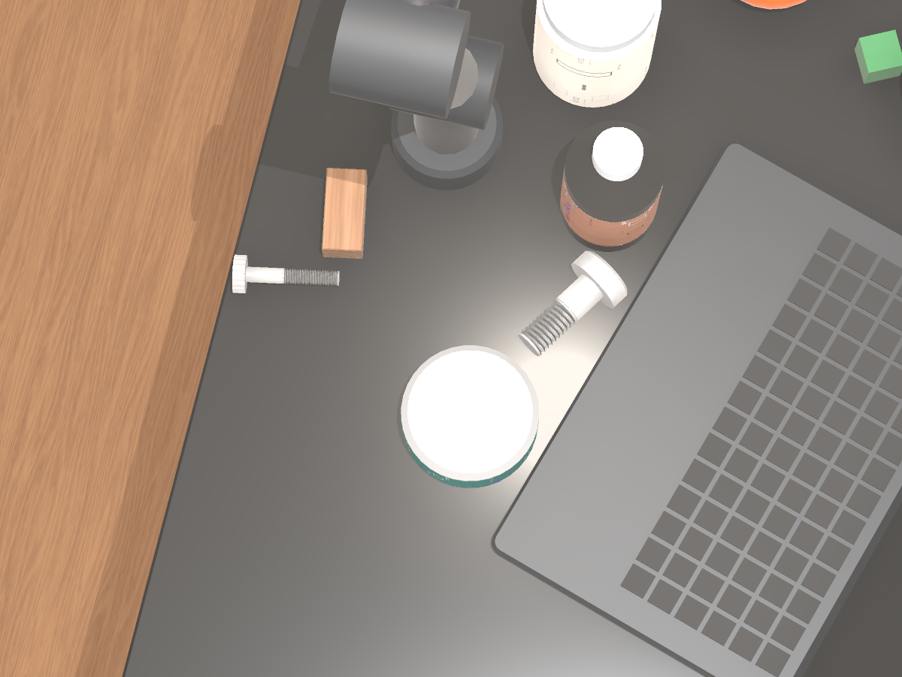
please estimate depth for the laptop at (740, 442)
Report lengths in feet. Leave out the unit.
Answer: 6.3
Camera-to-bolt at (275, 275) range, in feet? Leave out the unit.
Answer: 6.4
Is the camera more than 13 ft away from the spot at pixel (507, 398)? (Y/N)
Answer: N
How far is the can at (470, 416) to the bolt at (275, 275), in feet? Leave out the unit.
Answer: 0.5
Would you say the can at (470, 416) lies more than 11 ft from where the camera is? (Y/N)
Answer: N
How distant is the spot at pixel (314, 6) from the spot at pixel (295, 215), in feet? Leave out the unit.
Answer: 0.5
